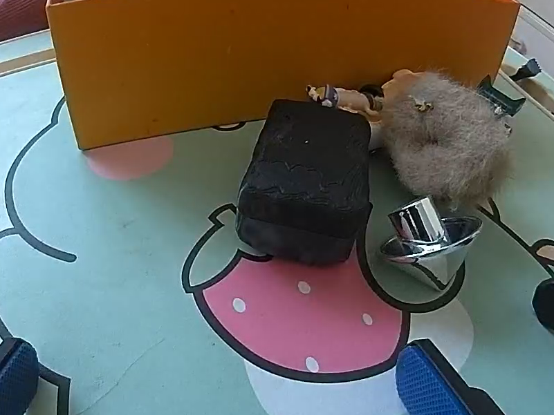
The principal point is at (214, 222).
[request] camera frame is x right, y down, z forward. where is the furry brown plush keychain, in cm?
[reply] [8.9, -3.6, 14.6]
